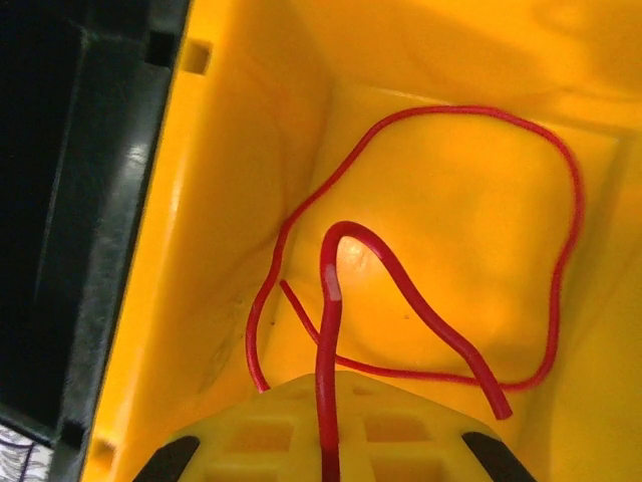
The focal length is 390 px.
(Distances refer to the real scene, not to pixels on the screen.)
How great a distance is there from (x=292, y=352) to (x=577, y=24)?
13.4 centimetres

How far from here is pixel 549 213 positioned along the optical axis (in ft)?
0.431

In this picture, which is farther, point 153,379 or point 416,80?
point 416,80

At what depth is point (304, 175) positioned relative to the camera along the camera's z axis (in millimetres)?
143

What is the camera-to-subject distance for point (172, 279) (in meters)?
0.084

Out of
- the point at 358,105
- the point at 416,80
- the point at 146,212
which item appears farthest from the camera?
the point at 358,105

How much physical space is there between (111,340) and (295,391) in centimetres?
4.4

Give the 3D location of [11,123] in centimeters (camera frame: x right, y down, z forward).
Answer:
(-12.7, -4.8, 15.7)

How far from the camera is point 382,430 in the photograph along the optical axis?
7.2 centimetres

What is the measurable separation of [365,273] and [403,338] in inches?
1.10

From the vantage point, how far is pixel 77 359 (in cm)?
9.0

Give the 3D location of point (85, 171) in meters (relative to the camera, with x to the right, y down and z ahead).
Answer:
(-0.110, -0.032, 0.179)

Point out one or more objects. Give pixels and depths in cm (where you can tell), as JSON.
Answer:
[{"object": "red cable", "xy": [330, 301]}, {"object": "yellow bin", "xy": [452, 201], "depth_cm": 14.0}]

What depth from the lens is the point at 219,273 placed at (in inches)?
4.03

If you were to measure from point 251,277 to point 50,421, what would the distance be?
94 millimetres

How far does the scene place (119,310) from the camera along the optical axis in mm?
87

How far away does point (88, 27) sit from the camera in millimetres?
175

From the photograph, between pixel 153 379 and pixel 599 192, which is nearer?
pixel 153 379
